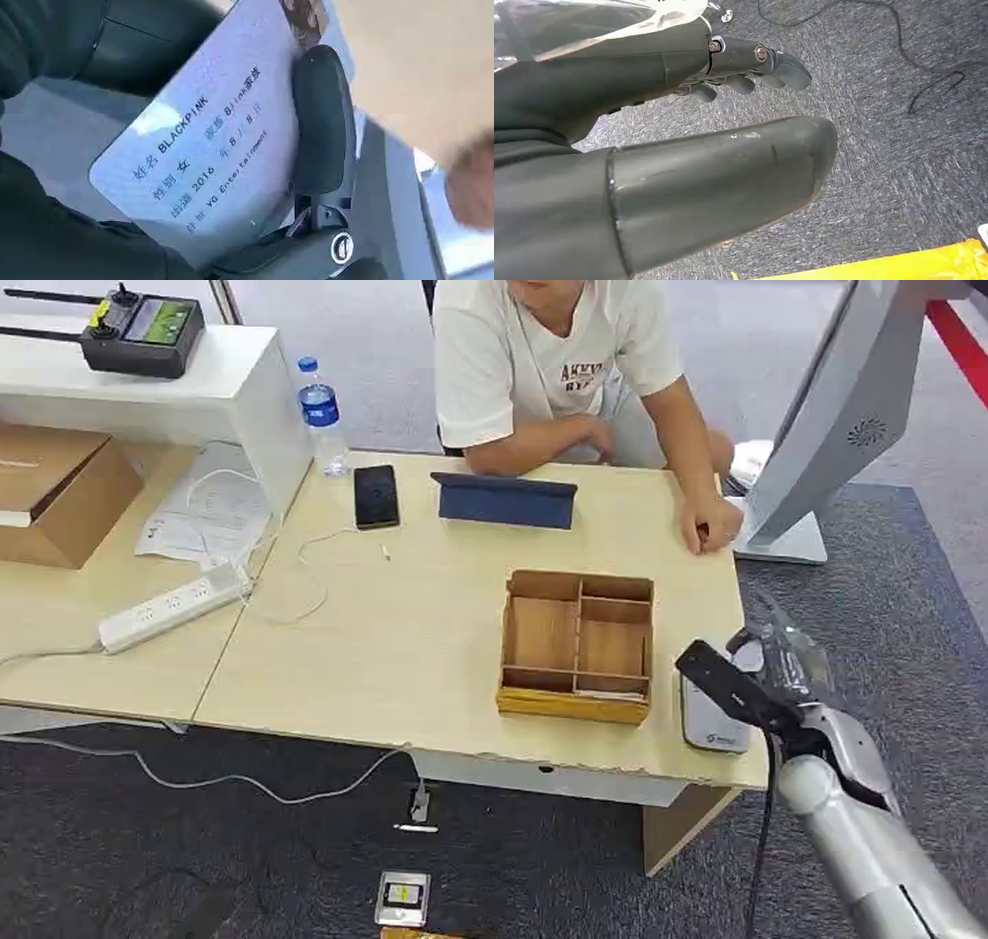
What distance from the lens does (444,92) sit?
318 millimetres

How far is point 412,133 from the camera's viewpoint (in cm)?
36.1

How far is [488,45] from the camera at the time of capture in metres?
0.279

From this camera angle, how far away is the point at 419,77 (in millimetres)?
304

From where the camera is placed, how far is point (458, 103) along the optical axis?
0.328 m

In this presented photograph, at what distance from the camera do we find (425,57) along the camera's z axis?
28.9cm
